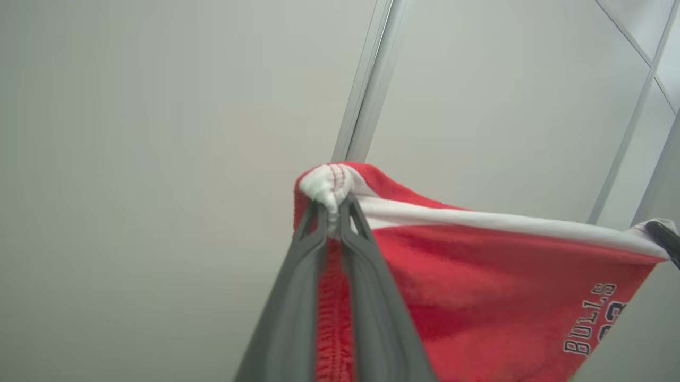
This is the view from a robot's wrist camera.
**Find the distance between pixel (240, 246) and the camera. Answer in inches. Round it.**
About 17in.

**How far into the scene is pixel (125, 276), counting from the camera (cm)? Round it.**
About 38cm.

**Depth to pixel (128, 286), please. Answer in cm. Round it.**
About 39cm.

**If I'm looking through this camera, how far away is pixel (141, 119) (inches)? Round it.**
About 13in.

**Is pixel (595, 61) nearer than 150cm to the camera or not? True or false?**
True.

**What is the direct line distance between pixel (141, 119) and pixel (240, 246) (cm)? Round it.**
About 24cm.

